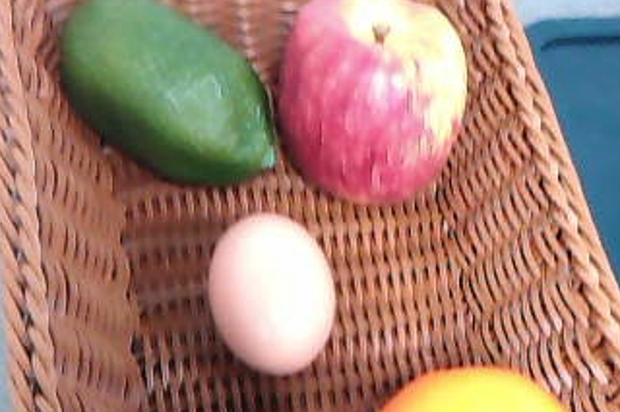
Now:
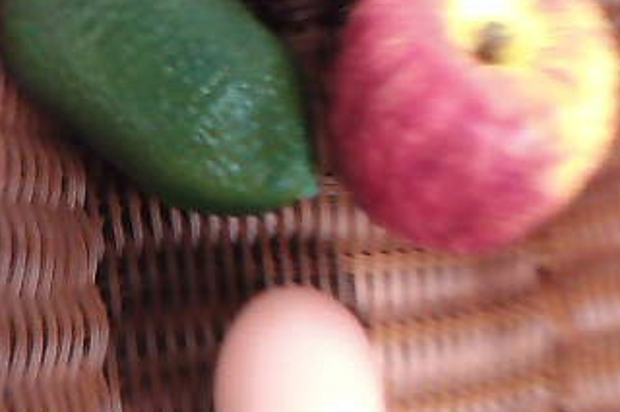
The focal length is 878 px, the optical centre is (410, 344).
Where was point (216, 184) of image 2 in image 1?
[203, 146]
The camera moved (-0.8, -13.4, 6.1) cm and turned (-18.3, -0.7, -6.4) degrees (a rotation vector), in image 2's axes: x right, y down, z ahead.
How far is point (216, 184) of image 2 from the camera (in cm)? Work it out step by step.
Match in image 1: (203, 146)
Lens distortion: small
Without the rotation = (203, 146) rotated by (18.3, 0.7, 6.4) degrees = (229, -208)
Shift in y = -208 - 184 = -392 px
Pixels from centre = -208 - 344 = -552 px
Depth = (focal length * move down - pixels from centre * move ahead) / shift = (878 * (-13.4) - (-552) * 6.1) / (-392) = (-11765.2 - (-3367.2)) / (-392) = -8398 / (-392) = 21.4 cm
